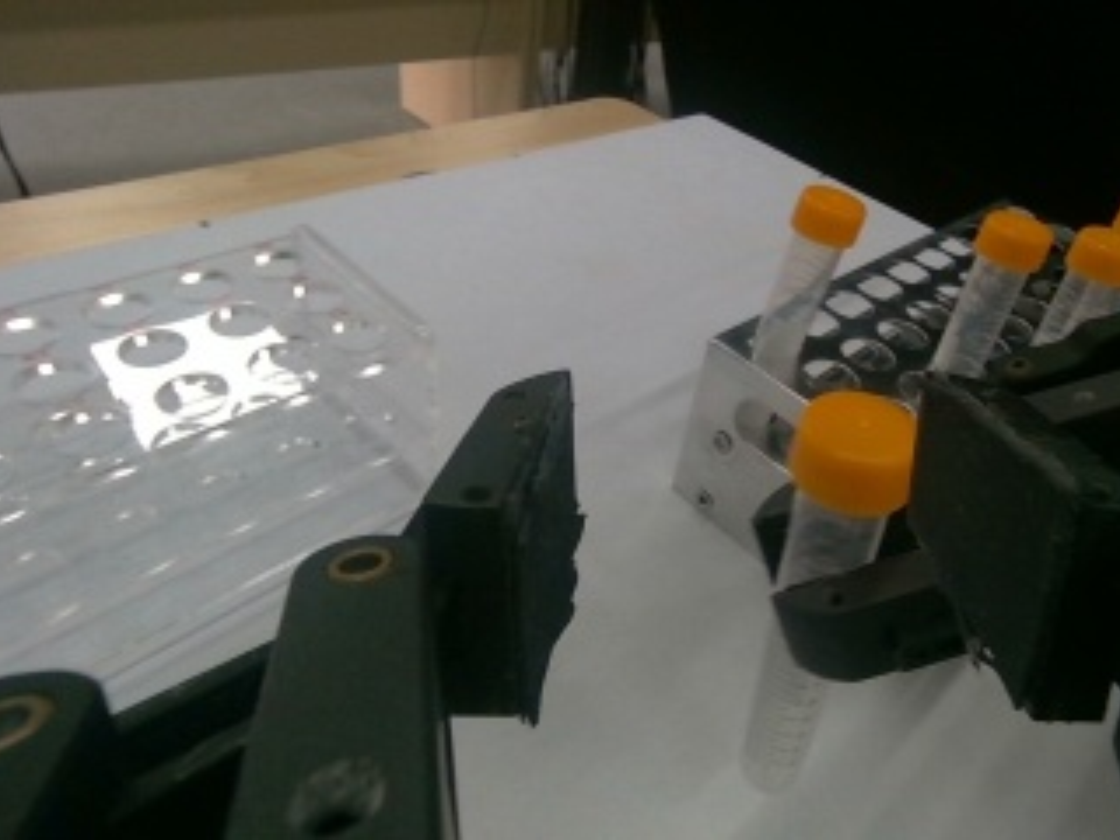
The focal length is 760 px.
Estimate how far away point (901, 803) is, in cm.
22.2
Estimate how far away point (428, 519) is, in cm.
7.5
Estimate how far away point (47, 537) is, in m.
0.182
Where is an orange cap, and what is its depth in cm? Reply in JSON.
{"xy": [852, 463], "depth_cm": 13.0}
